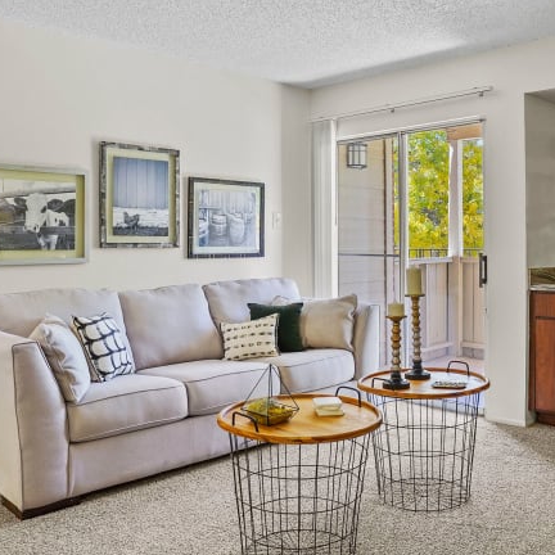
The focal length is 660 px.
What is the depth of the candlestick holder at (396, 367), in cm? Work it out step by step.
Endpoints: (399, 315), (396, 390)
Real size ~ 36.2 cm
Apparent size = sqrt((399 - 396)**2 + (390 - 315)**2) = 75 px
Distance from the camera = focal length * real size / apparent size = 660 * 36.2 / 75 = 318.6 cm
